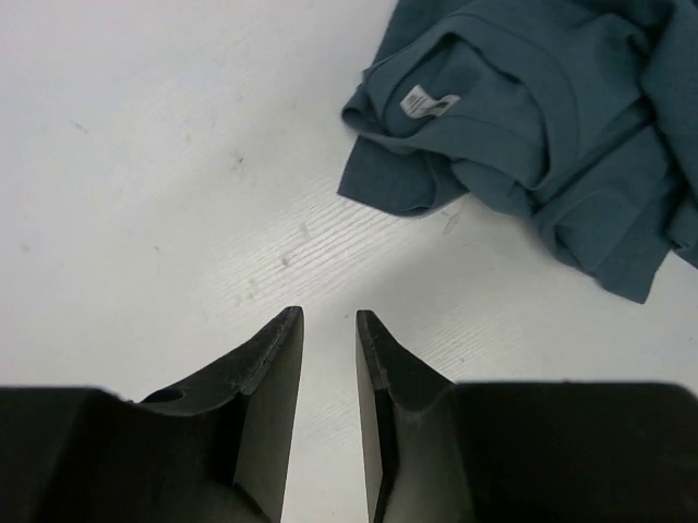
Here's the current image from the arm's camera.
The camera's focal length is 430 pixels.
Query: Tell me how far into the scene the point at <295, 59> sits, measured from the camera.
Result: approx. 12.5 inches
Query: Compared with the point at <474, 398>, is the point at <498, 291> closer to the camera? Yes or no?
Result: no
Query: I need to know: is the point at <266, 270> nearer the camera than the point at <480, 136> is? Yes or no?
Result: no
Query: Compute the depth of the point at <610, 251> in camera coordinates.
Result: approx. 10.9 inches
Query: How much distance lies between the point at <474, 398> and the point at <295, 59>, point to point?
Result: approx. 13.1 inches
